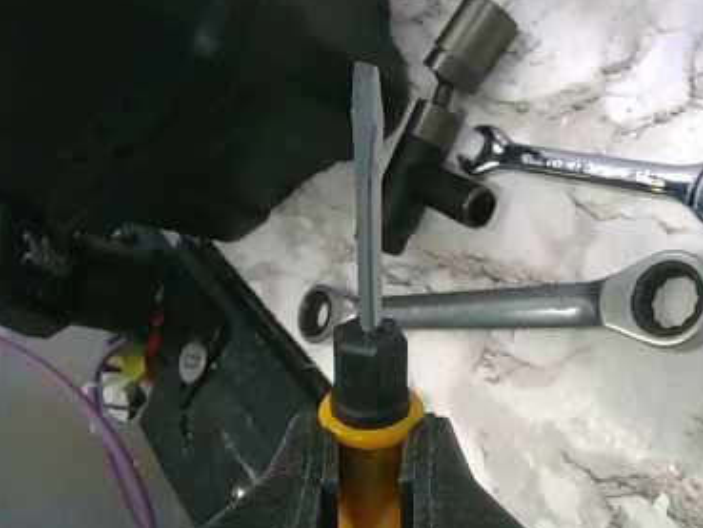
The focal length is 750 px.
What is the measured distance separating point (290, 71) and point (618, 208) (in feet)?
0.517

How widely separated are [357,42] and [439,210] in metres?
0.096

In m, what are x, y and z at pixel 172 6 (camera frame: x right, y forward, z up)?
(-0.071, 0.313, 0.102)

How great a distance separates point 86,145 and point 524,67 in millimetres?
213

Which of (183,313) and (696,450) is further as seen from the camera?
(183,313)

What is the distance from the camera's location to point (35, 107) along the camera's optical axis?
35.5cm

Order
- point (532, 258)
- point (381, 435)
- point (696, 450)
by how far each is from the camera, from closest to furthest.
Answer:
point (381, 435), point (696, 450), point (532, 258)

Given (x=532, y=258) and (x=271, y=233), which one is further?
(x=271, y=233)

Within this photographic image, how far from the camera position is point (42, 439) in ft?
2.184

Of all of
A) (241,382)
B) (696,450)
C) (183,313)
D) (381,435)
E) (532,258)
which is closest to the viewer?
(381,435)

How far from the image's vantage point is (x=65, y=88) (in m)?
0.344

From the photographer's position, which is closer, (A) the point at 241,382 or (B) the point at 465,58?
(B) the point at 465,58

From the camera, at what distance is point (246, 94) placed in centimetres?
35.0

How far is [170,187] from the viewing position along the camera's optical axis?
41.6cm

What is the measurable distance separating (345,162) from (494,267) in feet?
0.434

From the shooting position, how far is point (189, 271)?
0.524m

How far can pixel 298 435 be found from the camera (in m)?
0.124

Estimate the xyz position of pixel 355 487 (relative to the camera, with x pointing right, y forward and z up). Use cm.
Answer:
(0.1, 12.8, -3.9)

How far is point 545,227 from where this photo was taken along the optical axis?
0.322 m

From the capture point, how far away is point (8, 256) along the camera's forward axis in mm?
451

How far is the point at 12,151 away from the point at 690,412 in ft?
1.091

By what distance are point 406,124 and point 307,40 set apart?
0.199 ft

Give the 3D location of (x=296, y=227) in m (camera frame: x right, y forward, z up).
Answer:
(-0.032, 0.457, 0.021)
